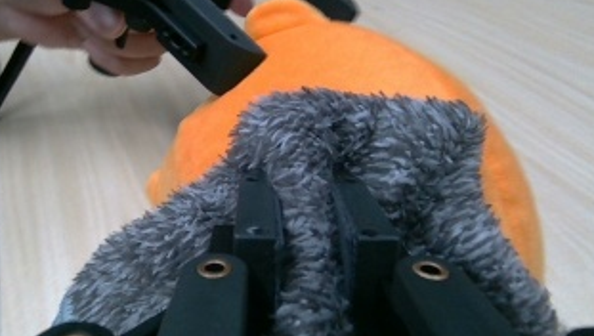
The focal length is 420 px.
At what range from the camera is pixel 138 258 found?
8.5 centimetres

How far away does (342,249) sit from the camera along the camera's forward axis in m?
0.08

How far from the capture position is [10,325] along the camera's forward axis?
179 millimetres

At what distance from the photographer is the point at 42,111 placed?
300 mm

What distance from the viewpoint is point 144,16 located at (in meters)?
0.15

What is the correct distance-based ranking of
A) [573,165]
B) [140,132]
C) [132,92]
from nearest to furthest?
[573,165]
[140,132]
[132,92]

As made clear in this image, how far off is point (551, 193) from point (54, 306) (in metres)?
0.26

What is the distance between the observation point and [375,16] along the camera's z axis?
0.39m

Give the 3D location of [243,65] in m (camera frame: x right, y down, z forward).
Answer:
(-0.018, -0.034, 0.139)

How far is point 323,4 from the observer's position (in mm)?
203

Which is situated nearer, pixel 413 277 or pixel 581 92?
pixel 413 277

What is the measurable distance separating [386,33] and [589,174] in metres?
0.19

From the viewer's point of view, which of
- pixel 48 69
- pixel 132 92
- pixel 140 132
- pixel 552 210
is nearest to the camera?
pixel 552 210

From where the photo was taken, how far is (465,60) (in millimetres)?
330

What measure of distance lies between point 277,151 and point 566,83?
285 mm

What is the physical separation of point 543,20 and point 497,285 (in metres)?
0.36

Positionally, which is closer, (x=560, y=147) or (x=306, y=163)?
(x=306, y=163)

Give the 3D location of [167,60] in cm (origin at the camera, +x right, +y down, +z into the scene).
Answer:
(-11.2, -9.2, 34.7)

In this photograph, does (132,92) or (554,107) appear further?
(132,92)

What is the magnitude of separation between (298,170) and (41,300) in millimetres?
168

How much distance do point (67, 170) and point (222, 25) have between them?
16.9 centimetres

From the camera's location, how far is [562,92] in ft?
0.97

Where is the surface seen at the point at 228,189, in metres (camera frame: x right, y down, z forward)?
(-0.016, 0.005, 0.095)
